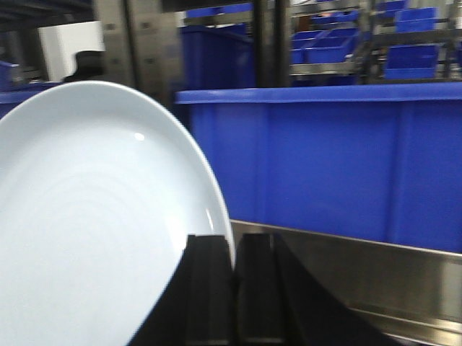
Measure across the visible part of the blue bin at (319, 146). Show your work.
Actual span: about 15.7 cm
Edge pixels: (319, 87), (319, 231)
Span in pixels = 231 - 87 = 144 px
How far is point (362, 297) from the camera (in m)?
0.383
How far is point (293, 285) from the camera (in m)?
0.084
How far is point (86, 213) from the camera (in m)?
0.176
